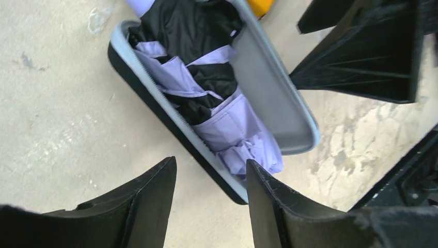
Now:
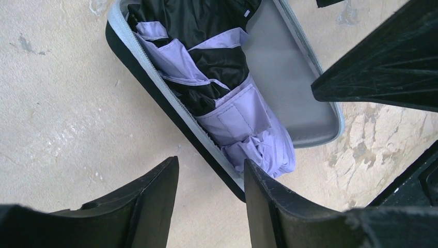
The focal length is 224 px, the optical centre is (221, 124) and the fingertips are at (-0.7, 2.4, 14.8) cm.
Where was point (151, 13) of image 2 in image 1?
[150, 34]
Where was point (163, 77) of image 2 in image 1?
[162, 90]
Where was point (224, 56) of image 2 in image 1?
[217, 70]
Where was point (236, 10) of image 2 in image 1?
[225, 30]
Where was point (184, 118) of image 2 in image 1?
[181, 127]
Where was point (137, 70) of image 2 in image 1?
[137, 85]
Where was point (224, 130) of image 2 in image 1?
[219, 137]
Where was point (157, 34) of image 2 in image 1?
[155, 52]
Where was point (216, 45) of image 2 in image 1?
[209, 61]
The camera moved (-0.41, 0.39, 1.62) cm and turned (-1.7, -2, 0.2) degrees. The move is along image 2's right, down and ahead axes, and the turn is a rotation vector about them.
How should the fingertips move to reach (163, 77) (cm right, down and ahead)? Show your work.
Match in image 1: (162, 90)
Lens distortion: small
Corrected for the turn = (162, 90) rotated by (1.7, 2, -0.2) degrees = (170, 84)
Shift in x = 170 - 163 = 7 px, too small to triangulate
Estimated depth ≈ 13.6 cm
Right of the camera = (x - centre x) * depth / focal length = (163 - 221) * 13.6 / 224 = -3.5 cm
Down from the camera = (y - centre y) * depth / focal length = (77 - 124) * 13.6 / 224 = -2.9 cm
Offset = (right, down, depth) - fingertips = (-3.5, -2.9, 13.6) - (-0.7, 2.4, 14.8) = (-2.8, -5.3, -1.2) cm
Between the fingers? no
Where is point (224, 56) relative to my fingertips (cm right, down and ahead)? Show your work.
Match in image 1: (217, 70)
Lens distortion: small
Corrected for the turn = (217, 70) rotated by (1.7, 2, -0.2) degrees = (225, 63)
Shift in y = 63 - 56 = 7 px, too small to triangulate
Estimated depth ≈ 13.6 cm
Right of the camera = (x - centre x) * depth / focal length = (224 - 221) * 13.6 / 224 = 0.2 cm
Down from the camera = (y - centre y) * depth / focal length = (56 - 124) * 13.6 / 224 = -4.1 cm
Offset = (right, down, depth) - fingertips = (0.2, -4.1, 13.6) - (-0.7, 2.4, 14.8) = (0.9, -6.5, -1.2) cm
Between the fingers? no
